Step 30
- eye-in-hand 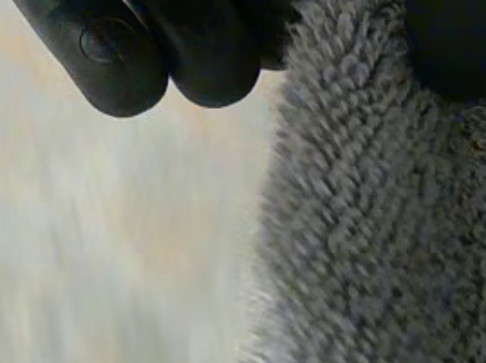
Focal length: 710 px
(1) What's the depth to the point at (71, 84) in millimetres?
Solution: ~532 millimetres.
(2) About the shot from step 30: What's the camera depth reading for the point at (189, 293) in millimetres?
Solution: ~525 millimetres.
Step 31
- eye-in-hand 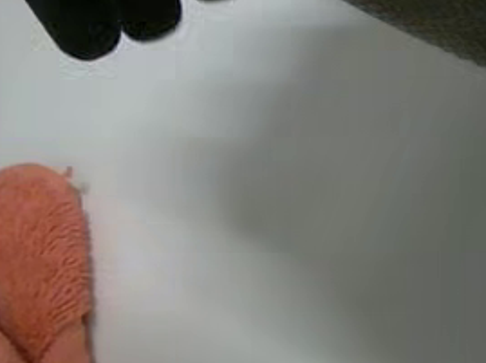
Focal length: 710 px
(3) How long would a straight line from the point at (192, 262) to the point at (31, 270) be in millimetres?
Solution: ~59 millimetres.
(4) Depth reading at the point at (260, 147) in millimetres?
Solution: ~207 millimetres.
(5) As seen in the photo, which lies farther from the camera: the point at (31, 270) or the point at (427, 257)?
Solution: The point at (31, 270).
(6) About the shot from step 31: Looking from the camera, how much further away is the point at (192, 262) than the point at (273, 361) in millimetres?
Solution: ~32 millimetres.
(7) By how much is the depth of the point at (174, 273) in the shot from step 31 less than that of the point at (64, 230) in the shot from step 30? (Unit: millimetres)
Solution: 327 millimetres.
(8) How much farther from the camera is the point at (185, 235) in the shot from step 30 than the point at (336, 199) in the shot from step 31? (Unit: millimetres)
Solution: 343 millimetres.
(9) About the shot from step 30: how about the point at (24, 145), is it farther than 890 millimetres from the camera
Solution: No.
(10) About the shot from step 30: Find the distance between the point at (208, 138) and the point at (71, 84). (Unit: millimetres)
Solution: ~111 millimetres.
